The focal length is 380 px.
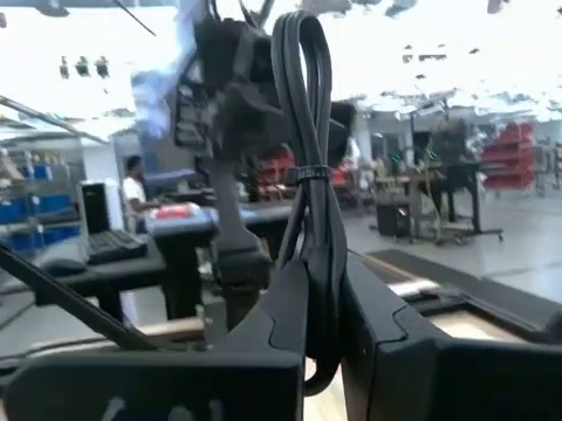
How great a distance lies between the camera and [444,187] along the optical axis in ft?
16.569

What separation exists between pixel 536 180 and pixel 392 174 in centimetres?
193.9

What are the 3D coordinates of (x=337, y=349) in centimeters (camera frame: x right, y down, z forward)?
(1.3, 3.2, 8.7)

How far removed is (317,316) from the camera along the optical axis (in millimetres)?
88

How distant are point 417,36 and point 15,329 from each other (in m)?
5.482

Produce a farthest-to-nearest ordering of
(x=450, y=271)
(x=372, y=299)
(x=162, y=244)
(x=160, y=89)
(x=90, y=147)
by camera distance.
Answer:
(x=90, y=147), (x=450, y=271), (x=160, y=89), (x=162, y=244), (x=372, y=299)

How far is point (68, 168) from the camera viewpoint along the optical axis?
4.637 m

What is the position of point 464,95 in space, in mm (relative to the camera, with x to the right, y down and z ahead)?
(2440, -1537, 5034)

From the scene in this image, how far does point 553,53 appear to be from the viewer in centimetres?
495.0

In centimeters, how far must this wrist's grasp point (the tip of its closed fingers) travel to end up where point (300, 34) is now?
6.5

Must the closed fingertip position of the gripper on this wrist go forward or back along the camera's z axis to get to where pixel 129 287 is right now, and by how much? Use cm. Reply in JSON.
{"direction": "forward", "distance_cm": 81.5}

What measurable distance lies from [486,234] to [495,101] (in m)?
1.824

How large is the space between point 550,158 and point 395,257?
276.6cm

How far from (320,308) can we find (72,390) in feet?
0.201

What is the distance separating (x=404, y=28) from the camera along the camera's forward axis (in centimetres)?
492.8

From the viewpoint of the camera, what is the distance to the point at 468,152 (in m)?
4.896

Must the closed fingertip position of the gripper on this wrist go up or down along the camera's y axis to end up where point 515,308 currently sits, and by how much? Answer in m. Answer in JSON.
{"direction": "down", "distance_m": 0.672}

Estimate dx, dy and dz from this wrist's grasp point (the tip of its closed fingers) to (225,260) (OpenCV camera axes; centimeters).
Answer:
(-8.6, 5.1, 41.7)

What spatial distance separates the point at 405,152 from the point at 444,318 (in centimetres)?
541.5

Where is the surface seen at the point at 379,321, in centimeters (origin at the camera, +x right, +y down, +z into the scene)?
(1.9, 2.1, 7.3)

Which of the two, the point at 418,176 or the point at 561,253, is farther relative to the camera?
the point at 418,176

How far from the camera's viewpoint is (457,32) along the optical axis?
193.68 inches

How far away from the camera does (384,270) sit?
149.79 inches

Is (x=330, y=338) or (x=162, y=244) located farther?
(x=162, y=244)

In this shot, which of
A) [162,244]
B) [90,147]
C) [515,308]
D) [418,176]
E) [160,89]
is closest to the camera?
[162,244]

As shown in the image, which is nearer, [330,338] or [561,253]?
[330,338]

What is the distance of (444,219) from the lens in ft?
16.573
